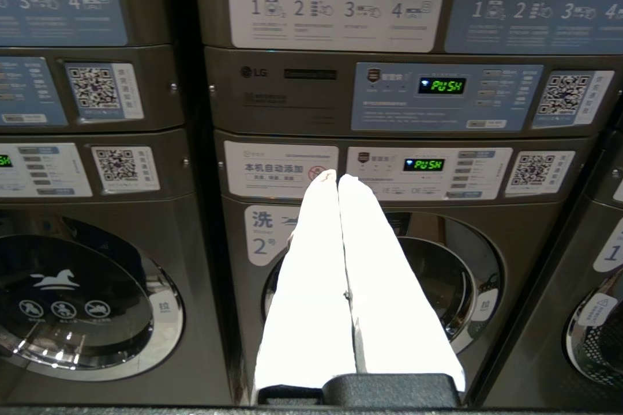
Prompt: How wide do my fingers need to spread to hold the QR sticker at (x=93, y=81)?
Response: Around 6.4 cm

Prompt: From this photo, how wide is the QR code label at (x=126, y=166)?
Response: Around 9.9 cm

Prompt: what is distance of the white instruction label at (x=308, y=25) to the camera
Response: Around 52.1 cm

